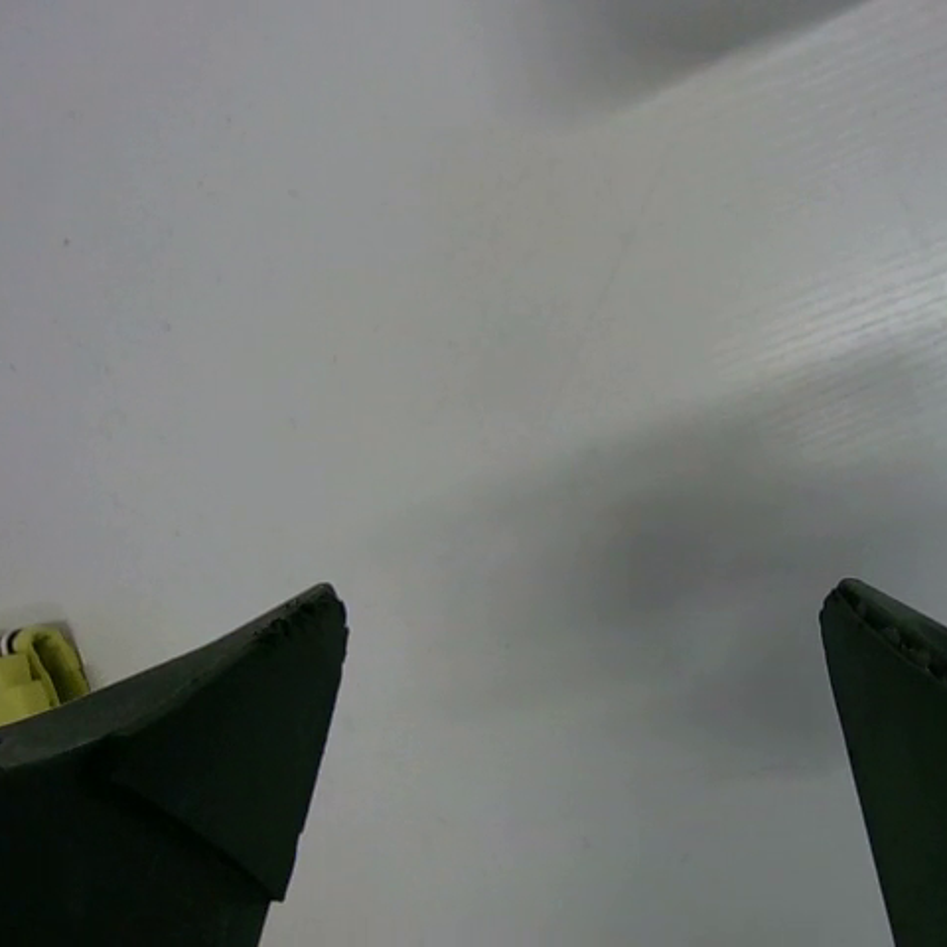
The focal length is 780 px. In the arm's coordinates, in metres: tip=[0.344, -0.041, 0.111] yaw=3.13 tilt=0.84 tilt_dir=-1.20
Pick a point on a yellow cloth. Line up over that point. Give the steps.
Yellow cloth: pixel (10, 675)
Where the gripper would land: (717, 522)
Error right in the picture ≈ -0.342 m
Error up in the picture ≈ -0.087 m
Picture right, in the arm's axes = (cos(yaw), sin(yaw)) = (cos(3.13), sin(3.13)) = (-1.000, 0.012)
Picture up, in the arm's axes = (-sin(yaw), cos(yaw)) = (-0.012, -1.000)
Move = error right * picture right + error up * picture up = -0.342 * (-1.000, 0.012) + (-0.087) * (-0.012, -1.000) = (0.343, 0.083) m
New position = tip + move = (0.344, -0.041) + (0.343, 0.083) = (0.687, 0.042) m
Distance to move = sqrt(0.343^2 + 0.083^2) = 0.353 m
Already lined up (within 0.02 m)? 0.353 >= 0.02, so no
